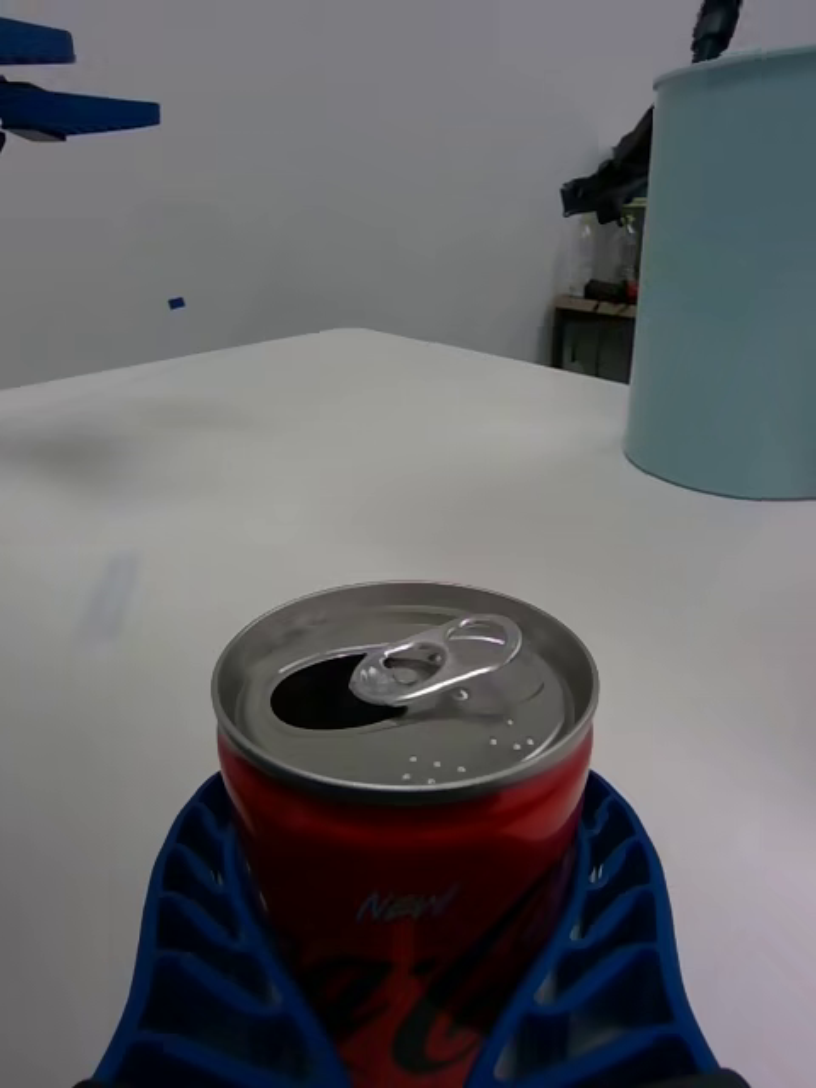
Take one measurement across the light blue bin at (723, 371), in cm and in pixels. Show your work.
Actual size ≈ 22.2 cm
Edge pixels: (720, 60), (720, 493)
Apparent size = 493 − 60 = 433 px
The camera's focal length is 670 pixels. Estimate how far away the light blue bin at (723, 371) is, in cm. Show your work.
Depth = focal length × actual size / apparent size = 670 × 22.2 / 433 = 34.4 cm
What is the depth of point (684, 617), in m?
0.29
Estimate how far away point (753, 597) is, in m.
0.30
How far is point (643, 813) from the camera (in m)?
0.20
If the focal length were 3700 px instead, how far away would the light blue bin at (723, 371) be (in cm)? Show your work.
Depth = focal length × actual size / apparent size = 3700 × 22.2 / 433 = 189.7 cm
